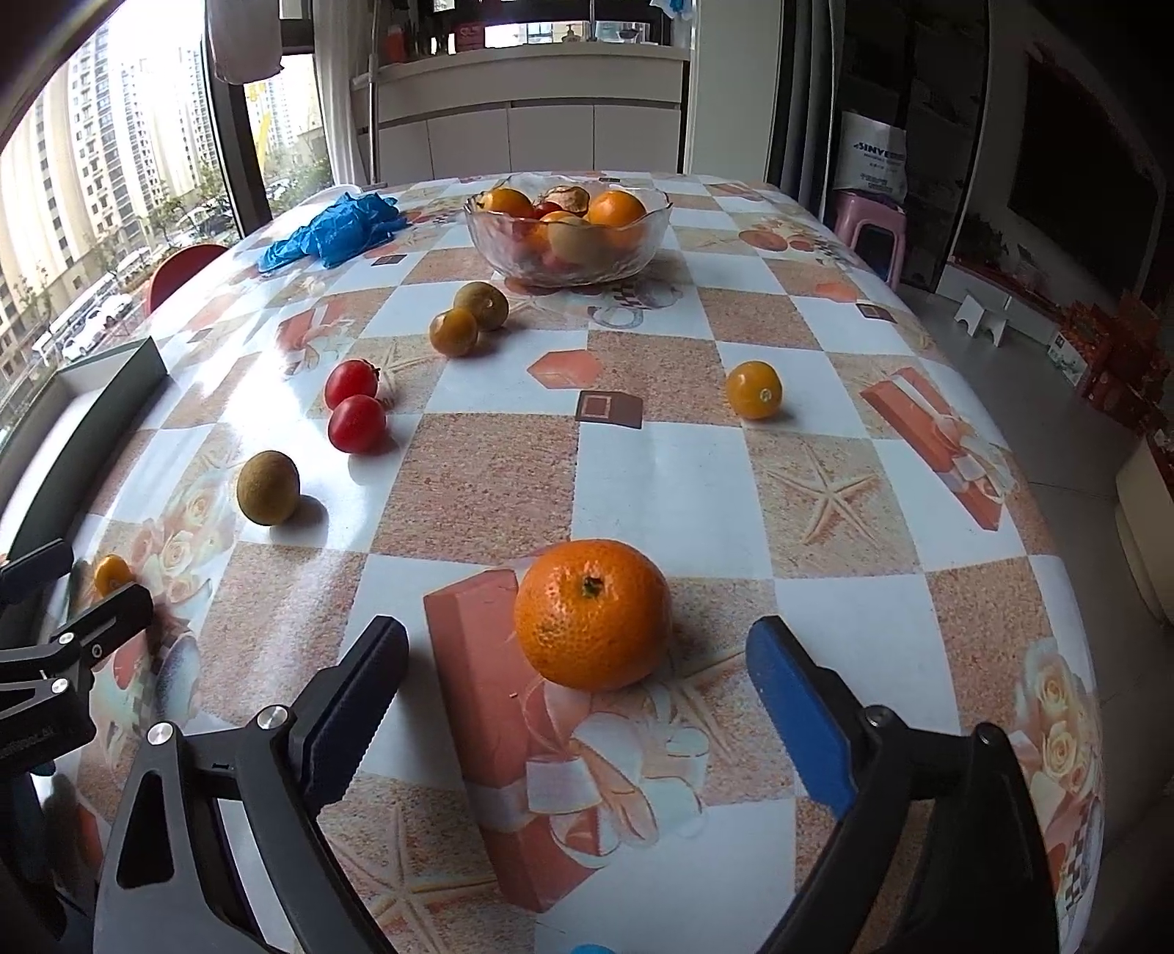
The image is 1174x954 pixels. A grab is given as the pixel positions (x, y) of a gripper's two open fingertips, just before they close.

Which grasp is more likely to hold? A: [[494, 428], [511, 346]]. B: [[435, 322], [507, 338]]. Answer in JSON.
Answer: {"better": "B", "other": "misses"}

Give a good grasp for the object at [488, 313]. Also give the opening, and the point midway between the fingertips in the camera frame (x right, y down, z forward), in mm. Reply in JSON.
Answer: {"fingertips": [[426, 316], [525, 343]], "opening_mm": 66, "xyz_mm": [-51, -85, 205]}

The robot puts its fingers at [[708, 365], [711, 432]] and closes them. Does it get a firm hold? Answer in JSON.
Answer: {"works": false, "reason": "slips"}

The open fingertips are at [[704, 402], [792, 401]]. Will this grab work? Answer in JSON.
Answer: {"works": true}

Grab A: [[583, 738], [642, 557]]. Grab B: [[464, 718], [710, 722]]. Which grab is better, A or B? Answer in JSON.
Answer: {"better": "A", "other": "slips"}

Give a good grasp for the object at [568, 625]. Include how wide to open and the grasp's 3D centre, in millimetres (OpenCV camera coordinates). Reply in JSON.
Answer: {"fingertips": [[475, 630], [703, 634]], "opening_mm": 59, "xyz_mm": [3, 34, 111]}

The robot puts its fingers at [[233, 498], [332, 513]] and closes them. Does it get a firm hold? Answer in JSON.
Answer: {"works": true}

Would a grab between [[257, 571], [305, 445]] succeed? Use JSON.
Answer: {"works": true}

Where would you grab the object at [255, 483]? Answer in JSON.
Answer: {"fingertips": [[233, 545], [327, 460]]}

